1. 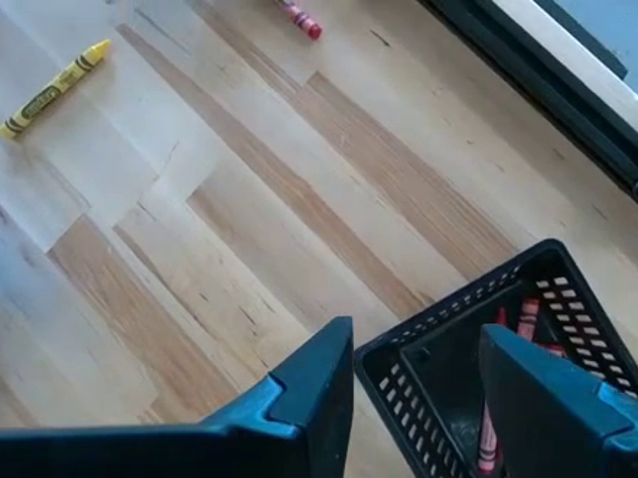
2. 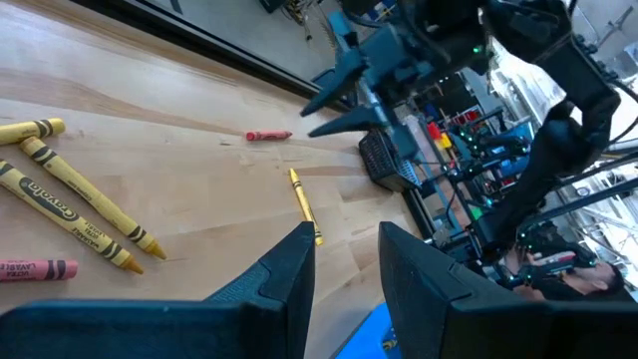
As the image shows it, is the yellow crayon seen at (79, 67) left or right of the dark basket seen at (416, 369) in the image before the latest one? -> left
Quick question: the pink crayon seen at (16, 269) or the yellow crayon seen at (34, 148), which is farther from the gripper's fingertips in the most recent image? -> the yellow crayon
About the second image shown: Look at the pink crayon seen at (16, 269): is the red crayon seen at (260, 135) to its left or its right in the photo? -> right
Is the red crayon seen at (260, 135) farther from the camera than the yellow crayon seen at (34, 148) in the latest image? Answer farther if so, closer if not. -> farther
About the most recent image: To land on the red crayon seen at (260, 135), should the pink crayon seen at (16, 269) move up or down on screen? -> up
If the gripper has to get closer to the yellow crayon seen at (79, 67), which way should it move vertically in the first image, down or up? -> up
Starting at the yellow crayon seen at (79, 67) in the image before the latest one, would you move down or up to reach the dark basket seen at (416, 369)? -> down
